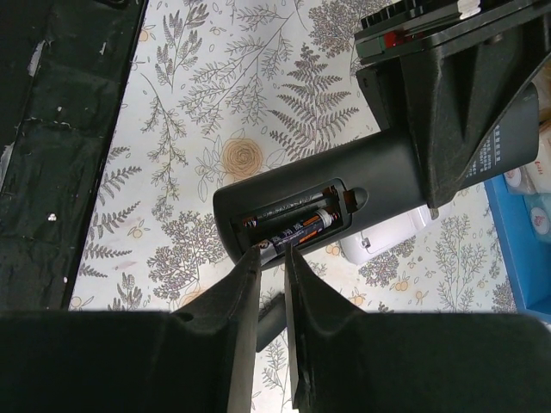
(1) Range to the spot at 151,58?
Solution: 29.7 cm
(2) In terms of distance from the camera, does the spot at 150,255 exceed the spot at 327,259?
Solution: no
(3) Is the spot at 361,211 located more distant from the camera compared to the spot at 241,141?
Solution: no
